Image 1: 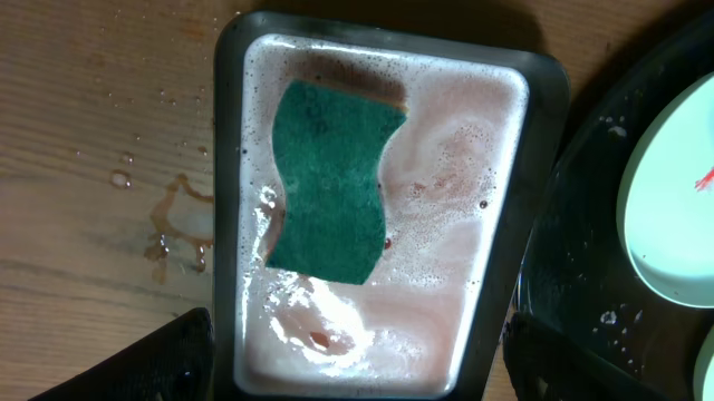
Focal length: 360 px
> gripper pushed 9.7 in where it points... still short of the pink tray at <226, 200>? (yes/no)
no
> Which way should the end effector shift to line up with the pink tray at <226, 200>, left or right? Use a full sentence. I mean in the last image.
To bring the tool in line with the pink tray at <226, 200>, nudge it left.
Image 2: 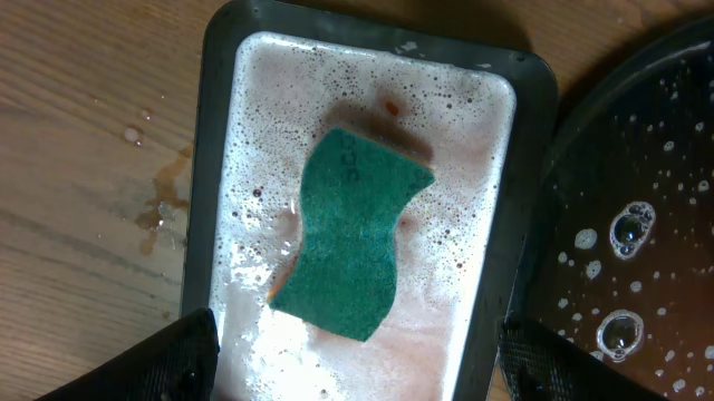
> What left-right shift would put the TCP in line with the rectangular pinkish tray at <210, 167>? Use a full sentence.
The side offset from the fingertips to the rectangular pinkish tray at <210, 167> works out to 3.4 in left.
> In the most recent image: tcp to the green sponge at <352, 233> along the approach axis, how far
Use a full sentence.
Measured along the approach axis, the fingertips are short of the green sponge at <352, 233> by 4.4 in.
